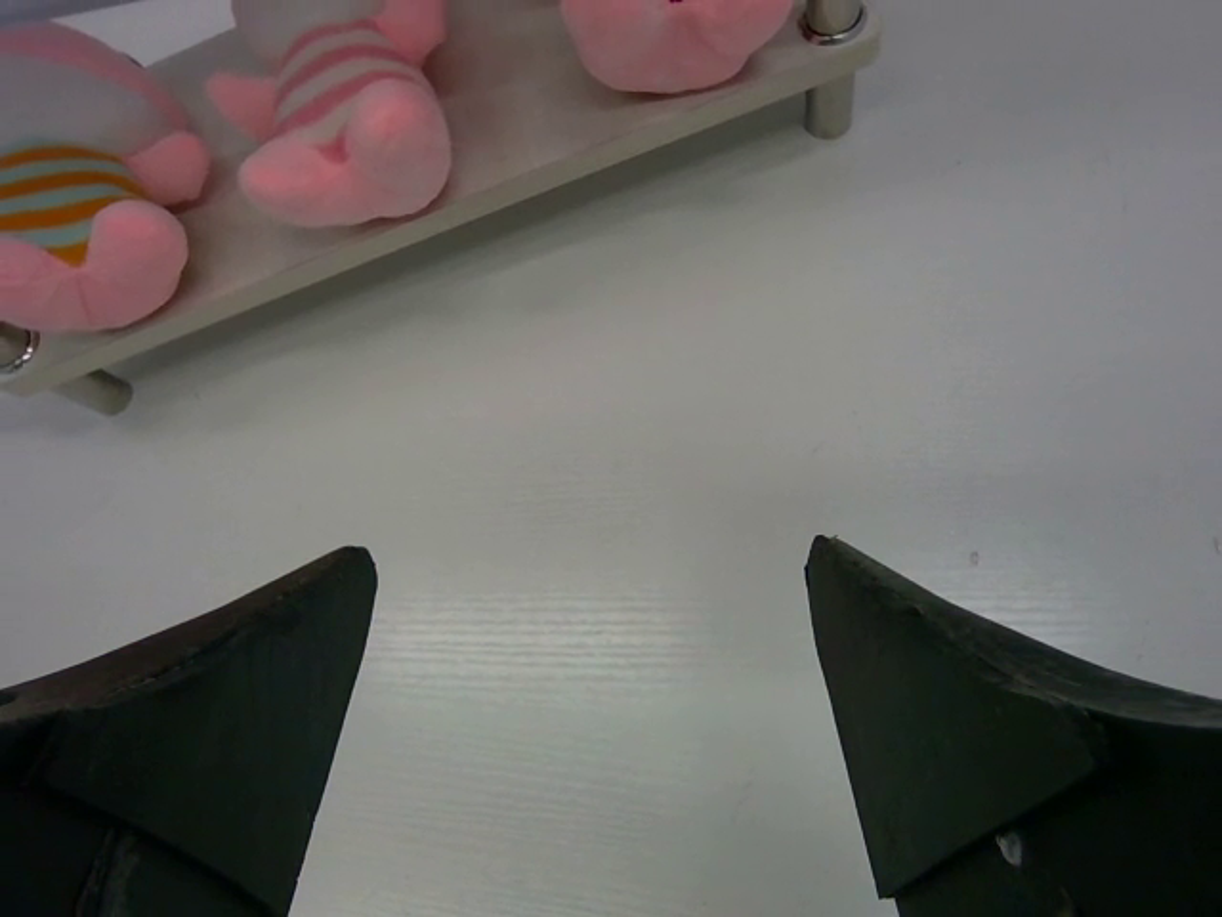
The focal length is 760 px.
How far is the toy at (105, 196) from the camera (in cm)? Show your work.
True size ≈ 14.4 cm
Opposite edges: (105, 46), (105, 327)
Apparent size = 327 − 46 = 281 px
Distance = focal length × true size ÷ apparent size = 760 × 14.4 ÷ 281 = 38.9 cm
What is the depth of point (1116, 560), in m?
0.306
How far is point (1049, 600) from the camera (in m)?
0.307
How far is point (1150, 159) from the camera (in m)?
0.359
